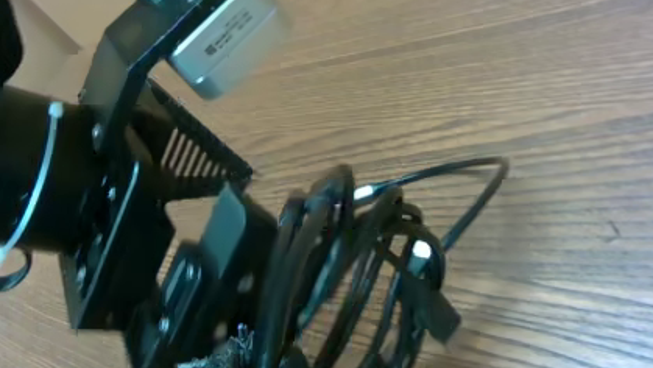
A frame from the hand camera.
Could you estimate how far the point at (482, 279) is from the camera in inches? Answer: Around 12.1 in.
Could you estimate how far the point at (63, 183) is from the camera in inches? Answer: Around 6.2 in.
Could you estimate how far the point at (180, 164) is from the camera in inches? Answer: Around 10.0 in.
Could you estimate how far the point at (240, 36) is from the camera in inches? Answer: Around 6.4 in.
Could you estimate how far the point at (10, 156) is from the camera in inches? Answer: Around 5.8 in.
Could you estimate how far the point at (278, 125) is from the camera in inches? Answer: Around 19.2 in.
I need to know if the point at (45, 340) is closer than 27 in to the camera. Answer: Yes.
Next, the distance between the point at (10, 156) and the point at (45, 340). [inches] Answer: Around 16.4 in.
